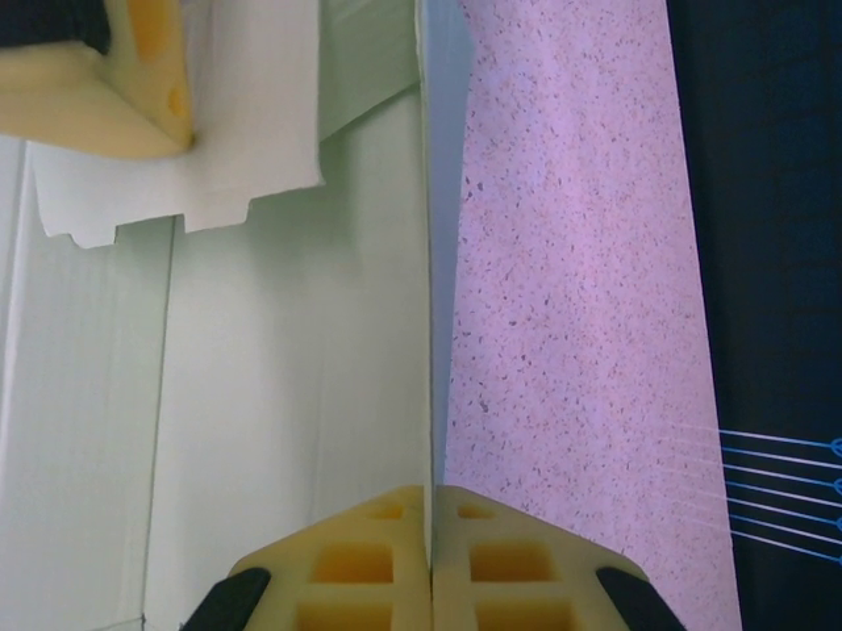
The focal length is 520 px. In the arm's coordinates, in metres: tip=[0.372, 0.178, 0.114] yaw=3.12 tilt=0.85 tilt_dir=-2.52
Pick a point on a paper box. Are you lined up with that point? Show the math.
Paper box: pixel (215, 388)
Going straight down, the gripper lands at: (294, 459)
Error right in the image ≈ -0.010 m
Error up in the image ≈ 0.017 m
Image right, in the arm's axes = (cos(yaw), sin(yaw)) = (cos(3.12), sin(3.12)) = (-1.000, 0.022)
Image up, in the arm's axes = (-sin(yaw), cos(yaw)) = (-0.022, -1.000)
Move = error right * image right + error up * image up = -0.010 * (-1.000, 0.022) + 0.017 * (-0.022, -1.000) = (0.010, -0.017) m
Target = tip + move = (0.372, 0.178) + (0.010, -0.017) = (0.382, 0.161) m
Distance to move = sqrt(0.010^2 + (-0.017)^2) = 0.01972 m
Lined up (within 0.02 m)? 0.01972 < 0.02, so yes
